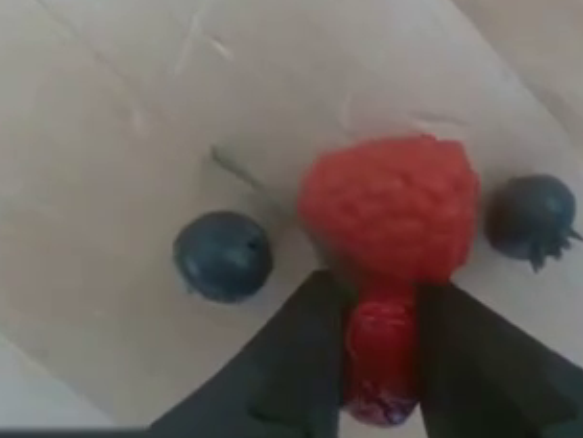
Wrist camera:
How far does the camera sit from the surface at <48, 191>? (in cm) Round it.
10 centimetres.

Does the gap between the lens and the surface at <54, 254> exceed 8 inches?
No.

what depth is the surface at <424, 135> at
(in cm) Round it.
10 centimetres.

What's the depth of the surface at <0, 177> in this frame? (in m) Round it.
0.10 metres.

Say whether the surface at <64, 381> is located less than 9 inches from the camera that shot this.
Yes.

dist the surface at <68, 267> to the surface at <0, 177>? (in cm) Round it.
2 centimetres.

